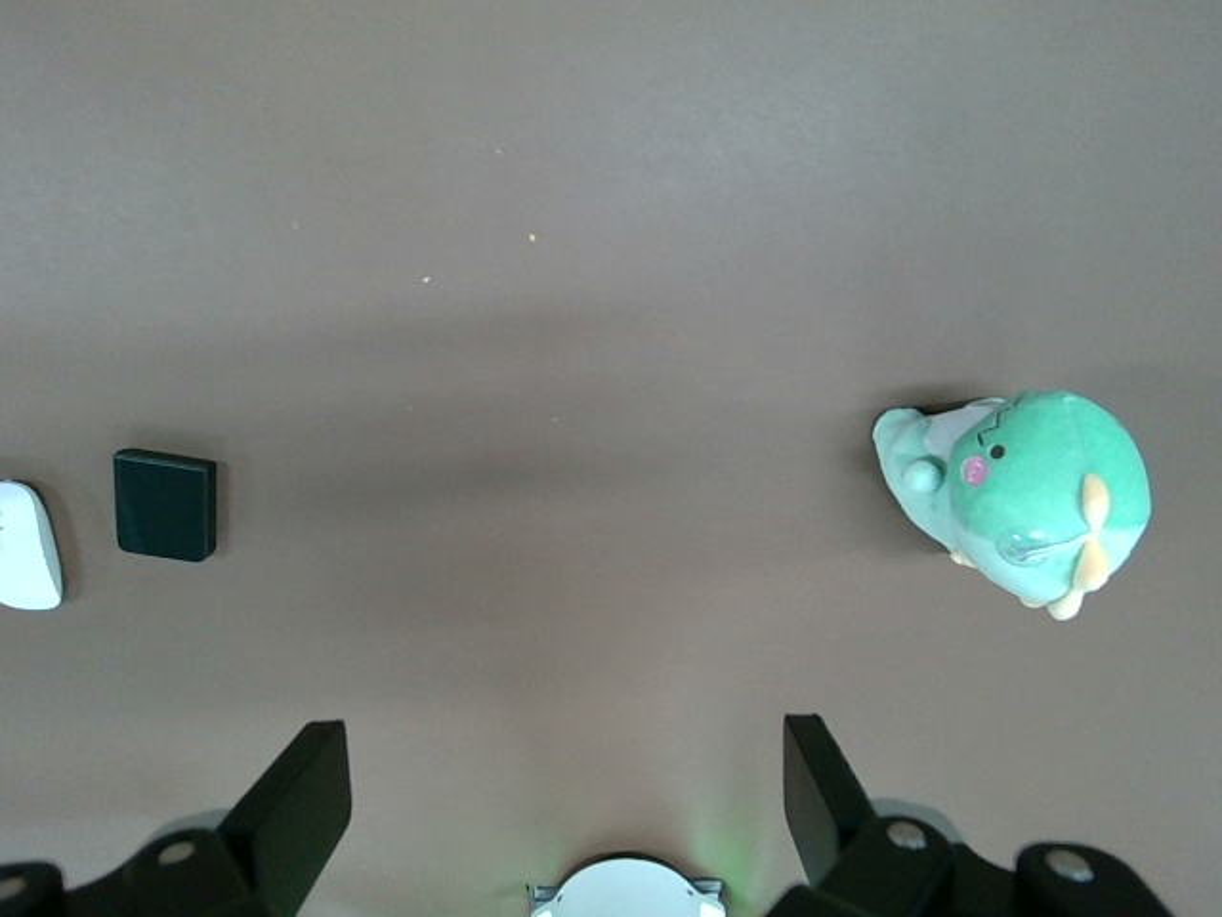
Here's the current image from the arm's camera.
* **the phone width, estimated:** 7.9 cm
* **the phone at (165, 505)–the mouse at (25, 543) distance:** 12.6 cm
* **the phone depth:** 57.6 cm
